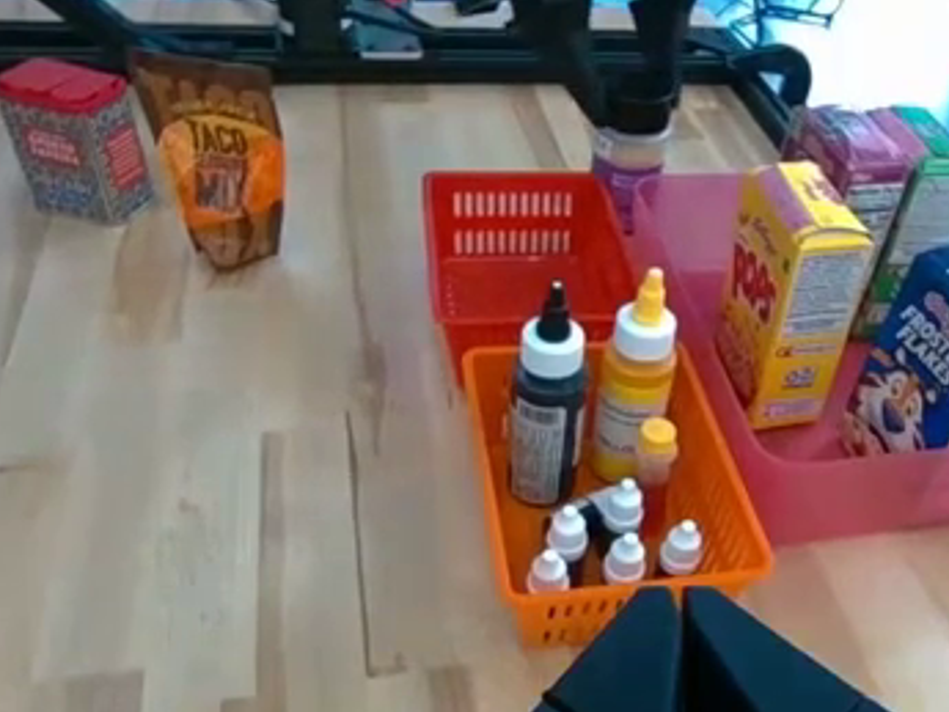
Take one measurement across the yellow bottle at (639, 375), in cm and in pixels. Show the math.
Real size ≈ 3.4 cm
Opposite edges: (600, 369), (673, 382)
Size in the image = √((673 − 600)² + (382 − 369)²) = 74 px
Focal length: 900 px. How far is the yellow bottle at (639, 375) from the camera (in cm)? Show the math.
Depth = focal length × real size ÷ size in the image = 900 × 3.4 ÷ 74 = 41.4 cm
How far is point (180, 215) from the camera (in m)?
0.582
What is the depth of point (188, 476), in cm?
43.9
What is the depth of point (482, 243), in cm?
57.2
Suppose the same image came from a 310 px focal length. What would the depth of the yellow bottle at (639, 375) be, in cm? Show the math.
Depth = focal length × real size ÷ size in the image = 310 × 3.4 ÷ 74 = 14.2 cm
